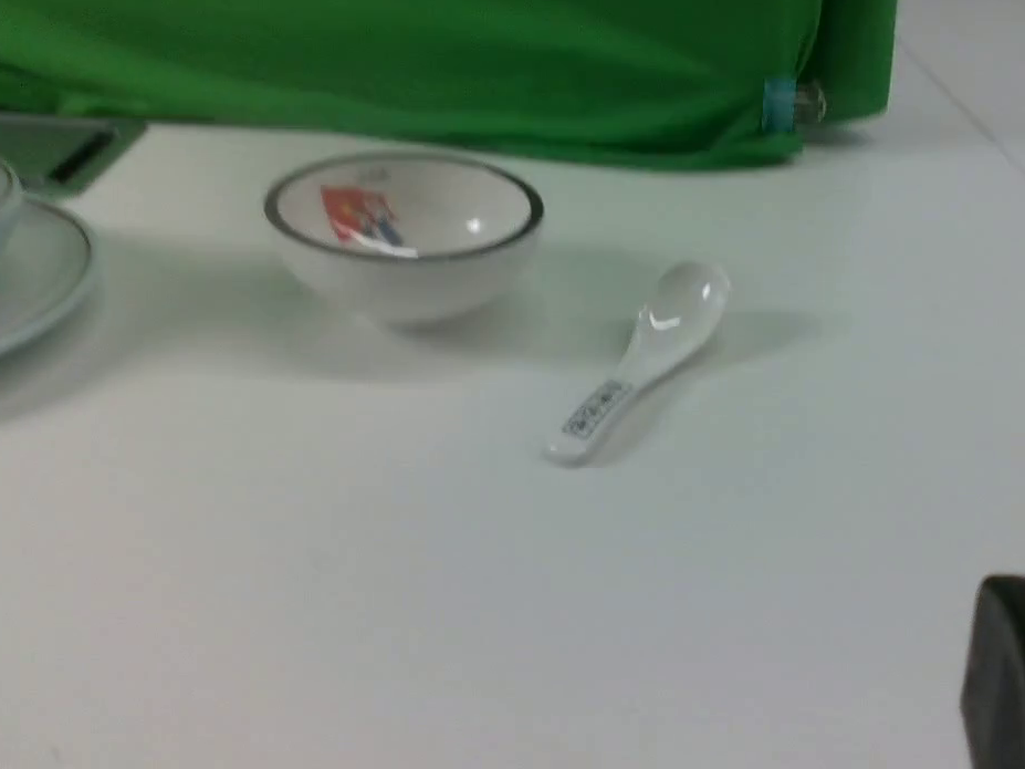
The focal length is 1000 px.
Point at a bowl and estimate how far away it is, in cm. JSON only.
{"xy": [408, 225], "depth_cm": 45.2}
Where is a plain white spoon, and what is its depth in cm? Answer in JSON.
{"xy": [679, 317], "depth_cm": 43.3}
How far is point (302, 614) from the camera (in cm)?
28.8
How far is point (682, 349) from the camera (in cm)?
42.3
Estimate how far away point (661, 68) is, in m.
0.629
